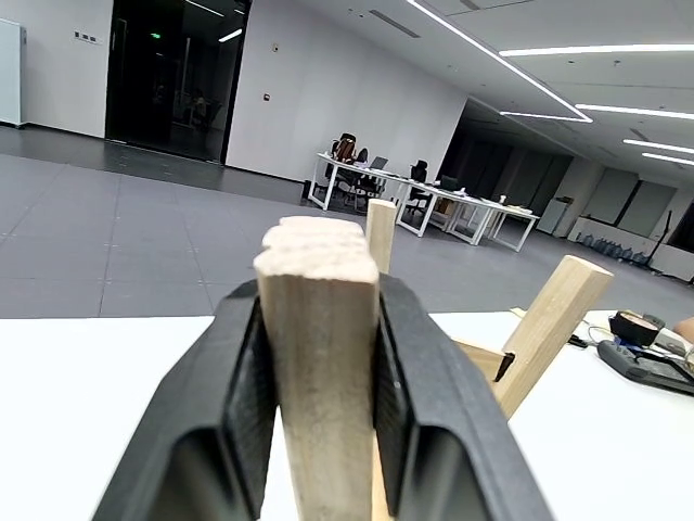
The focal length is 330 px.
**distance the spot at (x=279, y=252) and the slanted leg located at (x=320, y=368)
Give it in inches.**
1 inch.

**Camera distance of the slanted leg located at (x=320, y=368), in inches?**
3 inches.

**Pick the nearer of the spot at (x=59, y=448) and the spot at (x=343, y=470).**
The spot at (x=343, y=470).

